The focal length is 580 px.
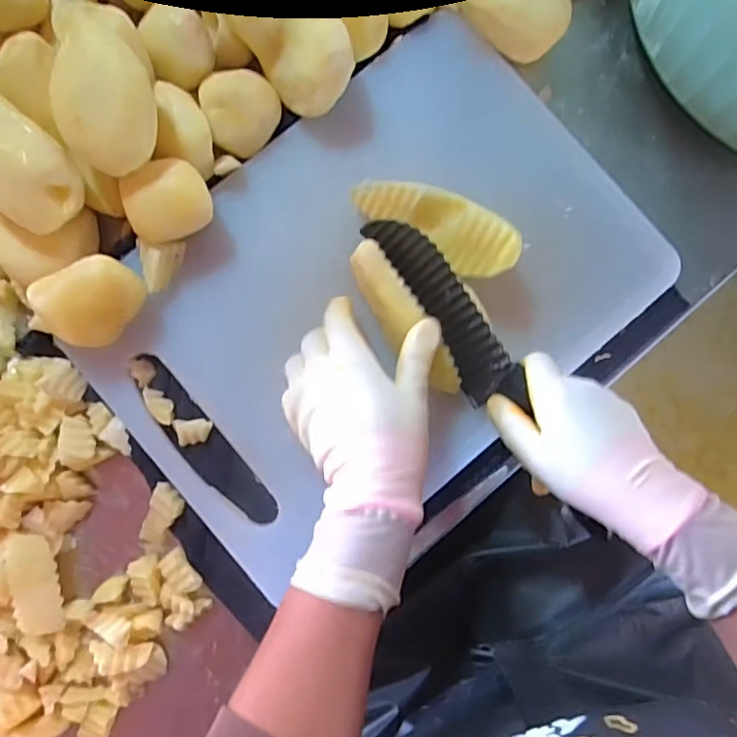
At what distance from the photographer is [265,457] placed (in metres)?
0.415

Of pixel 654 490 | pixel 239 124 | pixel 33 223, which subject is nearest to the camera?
pixel 654 490

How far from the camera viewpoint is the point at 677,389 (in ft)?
2.691

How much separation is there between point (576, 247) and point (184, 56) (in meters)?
0.311

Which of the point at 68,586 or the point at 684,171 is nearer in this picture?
the point at 68,586

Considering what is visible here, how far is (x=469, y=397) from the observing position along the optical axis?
16.43 inches

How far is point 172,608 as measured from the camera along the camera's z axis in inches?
15.93

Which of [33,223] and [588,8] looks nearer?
[33,223]

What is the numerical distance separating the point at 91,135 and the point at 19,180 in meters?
0.052

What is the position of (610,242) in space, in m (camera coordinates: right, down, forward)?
(0.179, -0.093, 0.428)

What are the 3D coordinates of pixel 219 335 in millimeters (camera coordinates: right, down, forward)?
(-109, -24, 423)

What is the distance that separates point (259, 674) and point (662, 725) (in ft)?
0.629

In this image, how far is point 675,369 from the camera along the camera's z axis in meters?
0.819

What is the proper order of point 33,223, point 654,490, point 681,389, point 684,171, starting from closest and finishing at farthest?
point 654,490 → point 33,223 → point 684,171 → point 681,389

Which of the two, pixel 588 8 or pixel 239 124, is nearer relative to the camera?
pixel 239 124

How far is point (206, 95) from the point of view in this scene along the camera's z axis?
1.337ft

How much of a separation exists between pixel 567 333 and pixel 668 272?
0.085m

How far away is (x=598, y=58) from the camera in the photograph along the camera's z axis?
449 mm

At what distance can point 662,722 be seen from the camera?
0.264 meters

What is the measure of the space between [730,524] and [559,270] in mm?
204

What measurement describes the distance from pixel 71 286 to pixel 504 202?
30.2 centimetres

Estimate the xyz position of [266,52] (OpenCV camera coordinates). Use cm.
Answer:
(-7.1, -22.2, 40.7)

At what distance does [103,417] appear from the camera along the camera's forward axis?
41.2cm
